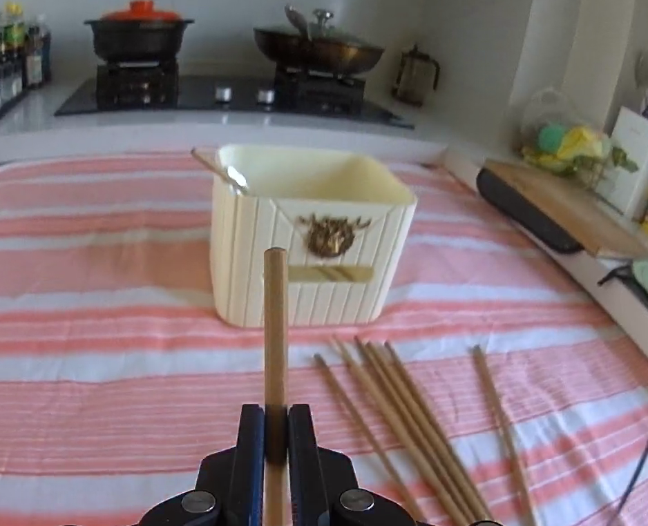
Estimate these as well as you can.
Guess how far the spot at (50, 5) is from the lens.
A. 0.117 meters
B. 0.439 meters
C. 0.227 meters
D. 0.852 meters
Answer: D. 0.852 meters
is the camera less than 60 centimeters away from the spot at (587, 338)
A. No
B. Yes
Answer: B. Yes
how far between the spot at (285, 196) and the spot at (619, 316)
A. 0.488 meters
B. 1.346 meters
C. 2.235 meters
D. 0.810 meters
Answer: A. 0.488 meters
